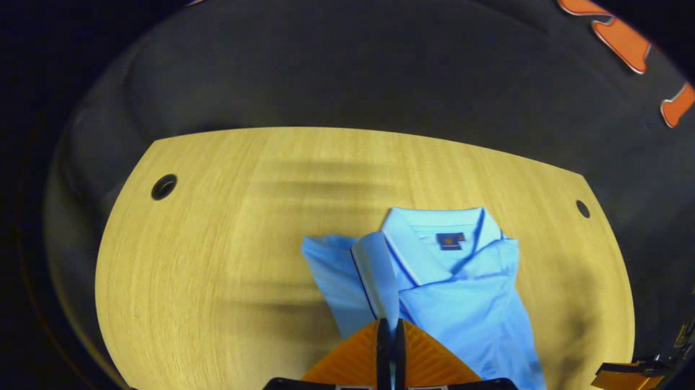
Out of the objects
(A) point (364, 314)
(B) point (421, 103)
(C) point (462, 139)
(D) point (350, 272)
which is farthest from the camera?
(C) point (462, 139)

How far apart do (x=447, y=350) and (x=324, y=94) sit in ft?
1.199

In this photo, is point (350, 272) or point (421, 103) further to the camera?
point (421, 103)

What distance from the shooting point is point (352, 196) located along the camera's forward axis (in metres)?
0.305

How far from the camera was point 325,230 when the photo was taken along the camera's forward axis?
0.890 feet

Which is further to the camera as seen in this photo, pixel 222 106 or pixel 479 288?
pixel 222 106

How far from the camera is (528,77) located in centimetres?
22.6

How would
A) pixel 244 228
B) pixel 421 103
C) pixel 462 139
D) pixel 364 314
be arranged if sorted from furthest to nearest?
pixel 462 139, pixel 421 103, pixel 244 228, pixel 364 314

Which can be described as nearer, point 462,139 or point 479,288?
point 479,288

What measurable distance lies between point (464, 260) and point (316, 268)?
170 mm

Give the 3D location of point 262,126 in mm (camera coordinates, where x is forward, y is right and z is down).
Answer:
(383, -158, -144)

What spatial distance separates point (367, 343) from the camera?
0.100 m

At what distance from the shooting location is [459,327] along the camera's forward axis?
178mm

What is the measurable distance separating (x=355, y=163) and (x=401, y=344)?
0.950ft

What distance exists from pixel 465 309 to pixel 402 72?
1.142ft

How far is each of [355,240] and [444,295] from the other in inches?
4.76

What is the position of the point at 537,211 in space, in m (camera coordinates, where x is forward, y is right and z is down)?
(0.297, 0.324, 0.020)

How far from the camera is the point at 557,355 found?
133 millimetres

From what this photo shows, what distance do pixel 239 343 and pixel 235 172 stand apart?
0.267 metres

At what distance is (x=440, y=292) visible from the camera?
0.666 feet

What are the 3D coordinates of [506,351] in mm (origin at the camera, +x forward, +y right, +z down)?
(149, 166, 193)

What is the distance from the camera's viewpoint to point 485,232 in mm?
256

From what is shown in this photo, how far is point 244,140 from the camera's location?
380 mm
